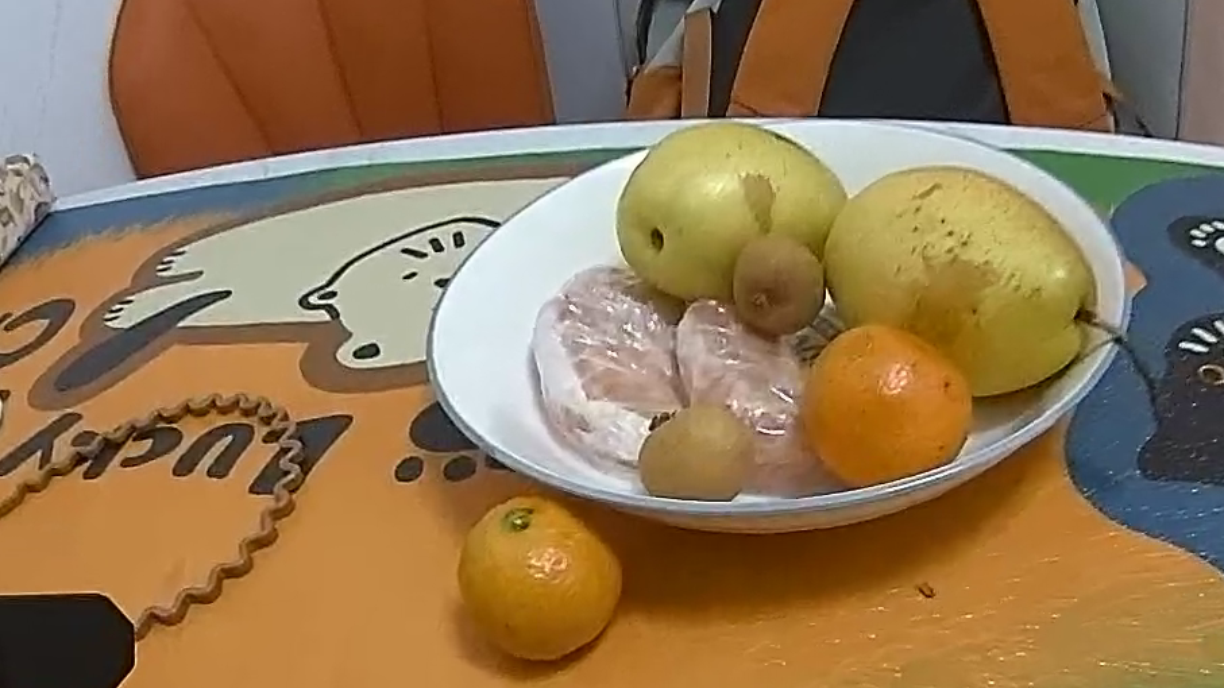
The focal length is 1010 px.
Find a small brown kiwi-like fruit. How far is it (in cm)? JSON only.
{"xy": [699, 453], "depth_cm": 23.9}
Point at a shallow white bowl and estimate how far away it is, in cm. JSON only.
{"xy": [482, 319], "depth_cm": 31.5}
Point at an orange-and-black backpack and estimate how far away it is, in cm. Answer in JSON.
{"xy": [865, 3], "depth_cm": 61.1}
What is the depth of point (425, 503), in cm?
30.9
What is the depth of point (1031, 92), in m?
0.55
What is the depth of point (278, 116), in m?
1.07
